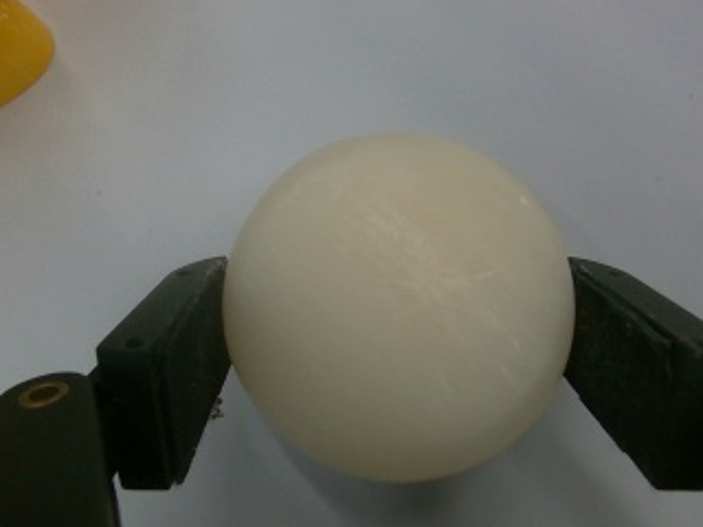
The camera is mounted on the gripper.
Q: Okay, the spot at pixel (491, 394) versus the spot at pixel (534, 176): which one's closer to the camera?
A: The nearer one is the spot at pixel (491, 394).
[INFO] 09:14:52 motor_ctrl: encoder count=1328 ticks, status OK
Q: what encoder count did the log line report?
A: The log reported an encoder count of 1328 ticks.
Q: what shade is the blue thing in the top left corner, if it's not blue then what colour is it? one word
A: Yellow
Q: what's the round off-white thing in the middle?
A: It looks like a plain ball with a slightly scuffed surface.
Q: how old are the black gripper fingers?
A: I can't tell their age from a photo.
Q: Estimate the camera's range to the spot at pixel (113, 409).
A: Close to 6.5 centimeters.
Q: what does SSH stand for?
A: Secure Shell
